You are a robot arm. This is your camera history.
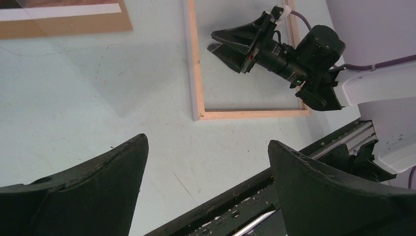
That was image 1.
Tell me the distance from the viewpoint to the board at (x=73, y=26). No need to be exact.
The board at (x=73, y=26) sits about 32 centimeters away.
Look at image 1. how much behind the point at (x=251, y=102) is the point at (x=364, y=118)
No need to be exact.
It's 28 centimeters farther away.
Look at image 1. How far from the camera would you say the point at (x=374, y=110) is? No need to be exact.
Roughly 73 centimeters from the viewpoint.
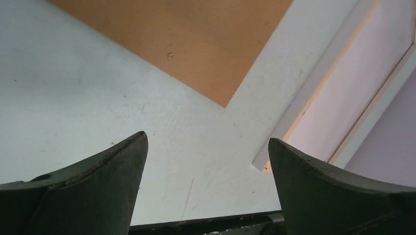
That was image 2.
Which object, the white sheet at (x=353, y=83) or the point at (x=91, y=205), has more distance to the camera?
That would be the white sheet at (x=353, y=83).
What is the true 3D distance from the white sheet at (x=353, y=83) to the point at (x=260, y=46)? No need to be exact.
About 31 centimeters, straight-line.
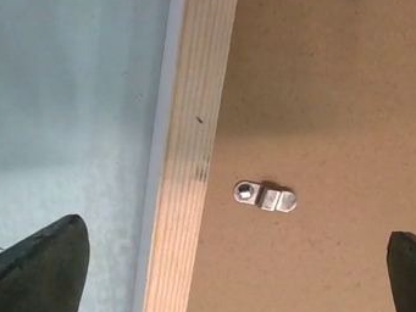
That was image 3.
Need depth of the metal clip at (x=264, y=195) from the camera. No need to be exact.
The metal clip at (x=264, y=195) sits about 20 centimeters away.
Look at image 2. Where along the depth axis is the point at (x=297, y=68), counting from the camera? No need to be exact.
It's roughly 29 centimeters from the lens.
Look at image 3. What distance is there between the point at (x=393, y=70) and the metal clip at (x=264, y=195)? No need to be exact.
7 centimeters
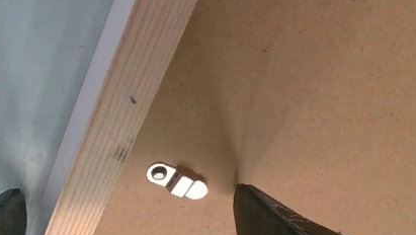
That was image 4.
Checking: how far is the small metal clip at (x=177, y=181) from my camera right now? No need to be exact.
Close to 16 centimeters.
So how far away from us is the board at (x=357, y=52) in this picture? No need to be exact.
The camera is 16 centimeters from the board at (x=357, y=52).
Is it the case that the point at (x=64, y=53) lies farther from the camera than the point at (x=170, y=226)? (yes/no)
No
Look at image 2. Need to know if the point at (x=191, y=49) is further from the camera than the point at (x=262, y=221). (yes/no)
No
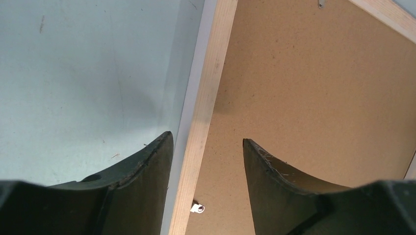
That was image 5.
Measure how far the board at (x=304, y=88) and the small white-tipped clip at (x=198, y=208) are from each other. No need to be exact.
Best guess: 15 centimeters.
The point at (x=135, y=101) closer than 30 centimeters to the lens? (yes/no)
Yes
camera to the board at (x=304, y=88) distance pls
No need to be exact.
The board at (x=304, y=88) sits about 20 centimeters away.
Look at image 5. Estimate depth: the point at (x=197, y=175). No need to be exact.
The point at (x=197, y=175) sits about 17 centimeters away.
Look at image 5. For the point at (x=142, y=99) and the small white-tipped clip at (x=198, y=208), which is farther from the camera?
The small white-tipped clip at (x=198, y=208) is more distant.
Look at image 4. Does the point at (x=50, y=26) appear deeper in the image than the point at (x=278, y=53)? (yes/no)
No
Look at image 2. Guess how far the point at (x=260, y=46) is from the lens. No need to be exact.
Around 23 centimeters.
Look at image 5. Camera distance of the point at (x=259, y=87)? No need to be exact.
Depth: 18 centimeters.
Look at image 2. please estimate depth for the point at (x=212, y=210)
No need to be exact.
The point at (x=212, y=210) sits about 34 centimeters away.
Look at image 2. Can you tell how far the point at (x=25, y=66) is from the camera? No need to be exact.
The camera is 13 centimeters from the point at (x=25, y=66).
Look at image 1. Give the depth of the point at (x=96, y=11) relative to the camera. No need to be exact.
Its depth is about 34 centimeters.
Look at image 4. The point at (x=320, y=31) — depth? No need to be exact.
Estimated at 16 centimeters.
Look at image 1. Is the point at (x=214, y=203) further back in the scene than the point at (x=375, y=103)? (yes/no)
No
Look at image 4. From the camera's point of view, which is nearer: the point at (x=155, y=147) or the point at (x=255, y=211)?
Pretty sure it's the point at (x=255, y=211).
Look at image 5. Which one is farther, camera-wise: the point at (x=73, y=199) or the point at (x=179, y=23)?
That would be the point at (x=179, y=23).
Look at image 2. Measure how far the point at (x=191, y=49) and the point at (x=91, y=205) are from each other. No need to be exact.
That's roughly 14 centimeters.
